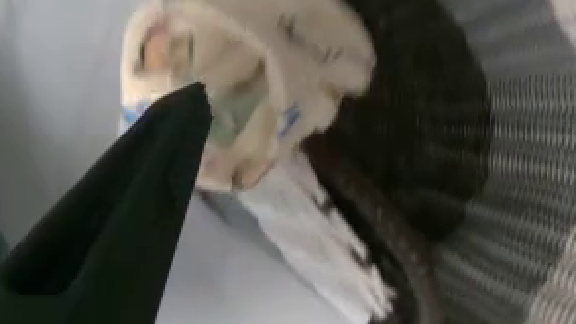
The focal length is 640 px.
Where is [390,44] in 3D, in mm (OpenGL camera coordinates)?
(116, 135, -711)

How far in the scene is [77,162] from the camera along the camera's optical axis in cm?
73.9

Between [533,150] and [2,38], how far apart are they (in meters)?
0.561

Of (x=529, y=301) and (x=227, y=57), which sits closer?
(x=227, y=57)

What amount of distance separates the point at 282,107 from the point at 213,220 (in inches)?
21.78

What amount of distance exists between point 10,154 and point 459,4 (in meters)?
0.494

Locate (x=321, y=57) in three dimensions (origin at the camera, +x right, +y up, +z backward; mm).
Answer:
(13, 41, -250)

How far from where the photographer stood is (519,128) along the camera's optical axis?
24.86 inches

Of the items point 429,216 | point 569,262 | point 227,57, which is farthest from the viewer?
point 429,216

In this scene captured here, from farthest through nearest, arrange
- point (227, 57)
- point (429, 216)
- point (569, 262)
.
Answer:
point (429, 216) > point (569, 262) > point (227, 57)

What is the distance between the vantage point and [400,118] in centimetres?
74.4

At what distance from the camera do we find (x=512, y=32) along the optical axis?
585 mm

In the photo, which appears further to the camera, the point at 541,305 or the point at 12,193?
the point at 12,193

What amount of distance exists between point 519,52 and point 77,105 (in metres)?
0.474

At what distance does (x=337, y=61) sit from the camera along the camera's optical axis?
25.8 cm

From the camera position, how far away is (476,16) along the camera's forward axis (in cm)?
61.8

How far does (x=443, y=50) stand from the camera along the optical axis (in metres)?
0.684

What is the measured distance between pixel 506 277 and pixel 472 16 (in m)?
0.263

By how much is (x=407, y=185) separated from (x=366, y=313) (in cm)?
40.4

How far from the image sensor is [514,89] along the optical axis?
62.9 cm

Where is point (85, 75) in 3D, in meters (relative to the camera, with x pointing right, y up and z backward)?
(-0.217, 0.096, -0.732)

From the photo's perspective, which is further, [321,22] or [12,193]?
[12,193]

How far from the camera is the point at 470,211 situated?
67.6cm
